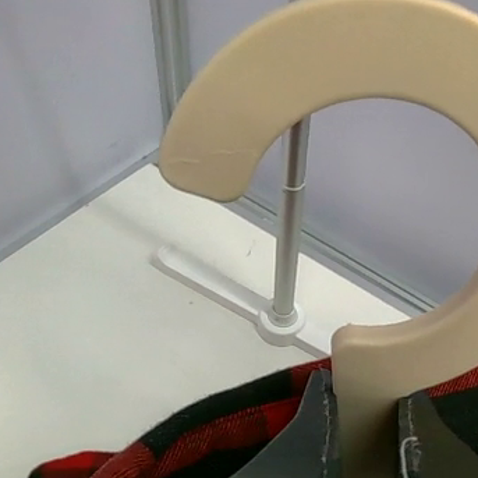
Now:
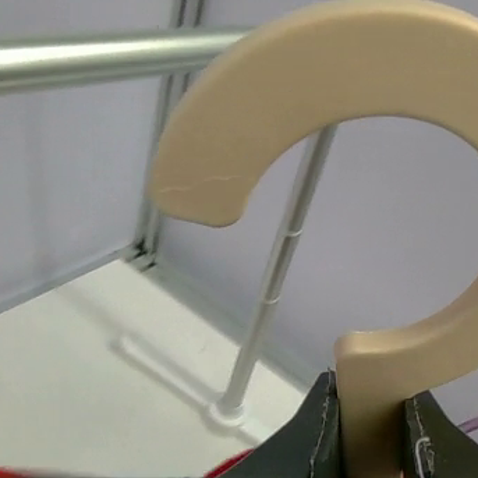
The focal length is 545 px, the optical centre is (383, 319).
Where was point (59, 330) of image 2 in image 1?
[96, 251]
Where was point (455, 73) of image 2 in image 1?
moved
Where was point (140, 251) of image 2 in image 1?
hidden
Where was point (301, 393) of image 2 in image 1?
[362, 290]
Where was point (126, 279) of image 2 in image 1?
[158, 186]
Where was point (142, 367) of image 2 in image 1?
[186, 280]
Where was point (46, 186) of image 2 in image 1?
[41, 88]
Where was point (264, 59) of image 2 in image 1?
moved
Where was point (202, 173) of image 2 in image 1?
moved
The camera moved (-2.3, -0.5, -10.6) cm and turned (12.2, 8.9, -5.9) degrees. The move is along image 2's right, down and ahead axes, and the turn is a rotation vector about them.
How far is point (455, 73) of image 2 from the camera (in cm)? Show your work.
Match in image 1: it moved, so can't triangulate
Depth by eye ≈ 8.2 cm
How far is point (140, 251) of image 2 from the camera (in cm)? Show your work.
Match in image 1: hidden, so can't triangulate
Depth by eye ≈ 93.8 cm
